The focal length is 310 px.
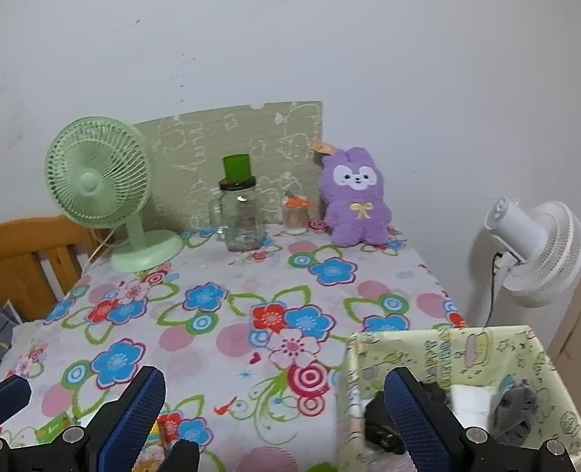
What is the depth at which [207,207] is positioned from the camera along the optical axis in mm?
722

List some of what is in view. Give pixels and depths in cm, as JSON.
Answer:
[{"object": "pale yellow-green fabric box", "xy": [448, 352], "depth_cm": 24.4}, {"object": "purple plush bunny", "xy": [355, 201], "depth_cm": 59.7}, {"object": "white fan", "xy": [534, 254], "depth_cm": 57.9}]

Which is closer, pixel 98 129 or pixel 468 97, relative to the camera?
pixel 98 129

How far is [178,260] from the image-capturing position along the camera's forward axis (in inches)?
23.54

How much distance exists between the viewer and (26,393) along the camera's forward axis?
10.4 cm

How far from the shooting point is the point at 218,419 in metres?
0.273

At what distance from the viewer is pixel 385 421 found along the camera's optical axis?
0.666ft

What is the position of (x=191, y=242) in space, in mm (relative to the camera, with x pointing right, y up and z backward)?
(-220, -11, -673)

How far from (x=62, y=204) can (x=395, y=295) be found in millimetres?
611

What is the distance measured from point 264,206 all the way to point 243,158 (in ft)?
0.620

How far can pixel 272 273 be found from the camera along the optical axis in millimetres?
533

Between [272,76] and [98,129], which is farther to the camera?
[272,76]

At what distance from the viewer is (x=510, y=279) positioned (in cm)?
63.9

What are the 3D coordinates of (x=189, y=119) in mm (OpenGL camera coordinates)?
(-217, 267, -636)

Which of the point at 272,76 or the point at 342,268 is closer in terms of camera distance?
the point at 342,268

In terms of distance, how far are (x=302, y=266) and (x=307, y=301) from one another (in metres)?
0.105

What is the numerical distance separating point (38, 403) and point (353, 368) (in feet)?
1.325

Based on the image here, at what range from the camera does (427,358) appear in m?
0.246
